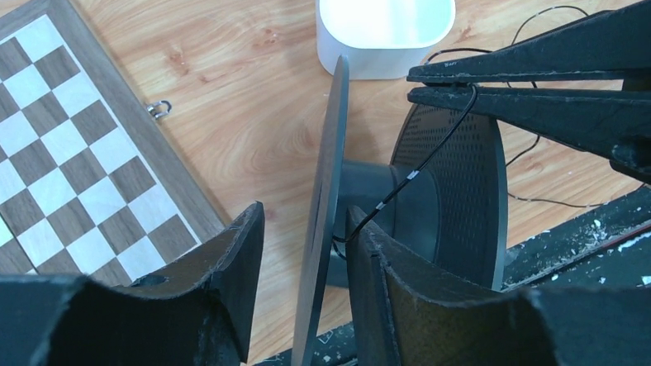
If the robot kept only the left half of the image, would the part of the chessboard at pixel <78, 200> still be visible?
Answer:
yes
If the dark perforated spool at pixel <464, 169> were slid sideways to the farther side edge of the photo, which edge would it reach, right or left?
Answer:
left
